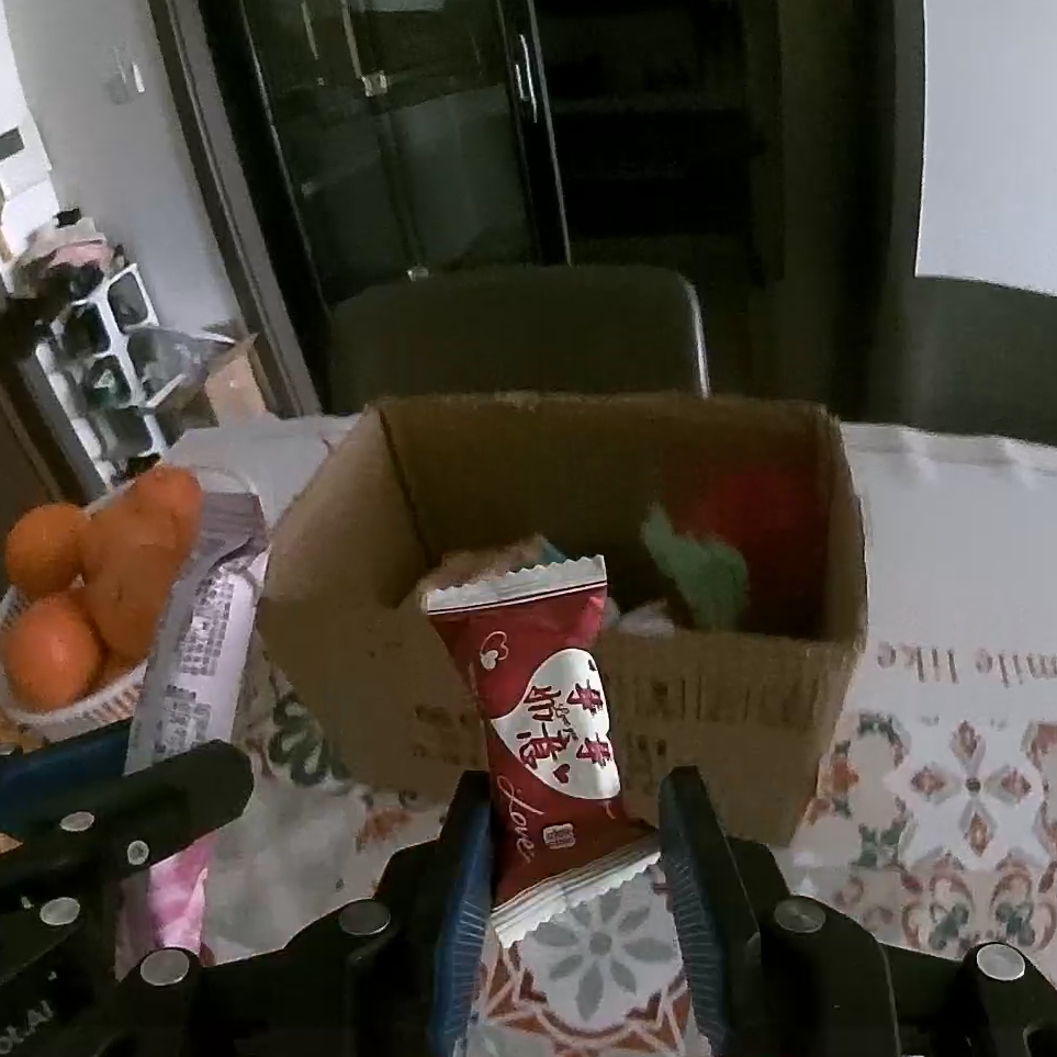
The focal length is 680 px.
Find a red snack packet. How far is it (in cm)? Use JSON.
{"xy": [521, 629], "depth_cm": 11.9}
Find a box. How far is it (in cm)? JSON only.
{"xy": [436, 475], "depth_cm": 35.8}
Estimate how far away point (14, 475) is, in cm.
144.3
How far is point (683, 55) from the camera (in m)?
1.009
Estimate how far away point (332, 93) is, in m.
1.102
